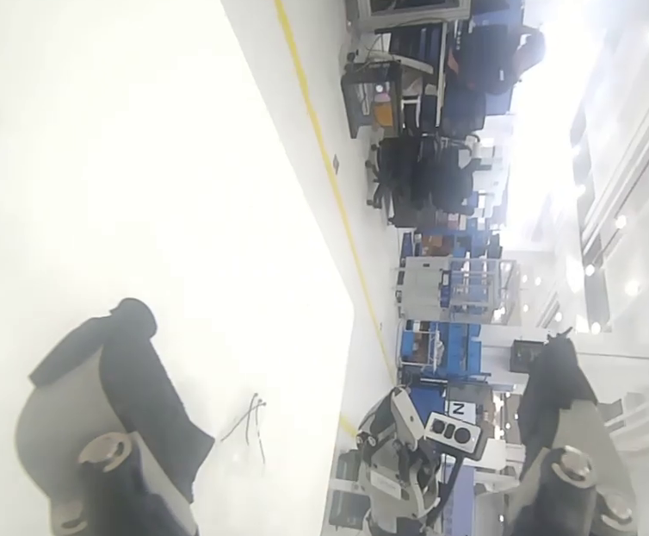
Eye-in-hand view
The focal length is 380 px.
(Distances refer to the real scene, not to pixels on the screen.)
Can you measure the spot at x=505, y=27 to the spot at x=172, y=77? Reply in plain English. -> The 3D distance between the spot at x=505, y=27 and the spot at x=172, y=77 comes to 3.71m.
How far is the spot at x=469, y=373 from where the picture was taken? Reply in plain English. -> From the viewpoint of this photo, the spot at x=469, y=373 is 5.63m away.
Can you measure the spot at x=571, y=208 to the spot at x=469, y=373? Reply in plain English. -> Between the spot at x=571, y=208 and the spot at x=469, y=373, the distance is 3.33m.
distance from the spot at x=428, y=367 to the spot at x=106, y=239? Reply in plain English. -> The real-world distance between the spot at x=428, y=367 and the spot at x=106, y=239 is approximately 6.05m.
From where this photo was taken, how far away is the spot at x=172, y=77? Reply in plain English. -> The depth at the spot at x=172, y=77 is 0.39m.
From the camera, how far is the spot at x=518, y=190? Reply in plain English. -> Relative to the camera, the spot at x=518, y=190 sits at a depth of 6.45m.
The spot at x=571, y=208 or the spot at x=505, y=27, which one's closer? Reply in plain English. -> Between the spot at x=505, y=27 and the spot at x=571, y=208, the lens is nearest to the spot at x=505, y=27.
